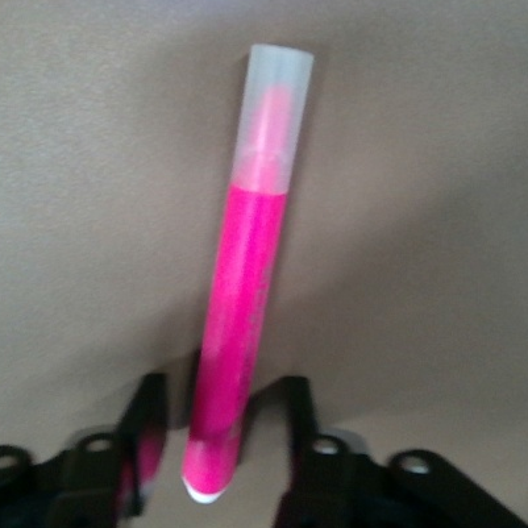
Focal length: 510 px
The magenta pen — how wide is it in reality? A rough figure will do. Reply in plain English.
The estimated width of the magenta pen is 15 mm.
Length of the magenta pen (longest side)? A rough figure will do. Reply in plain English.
The estimated length of the magenta pen is 131 mm.
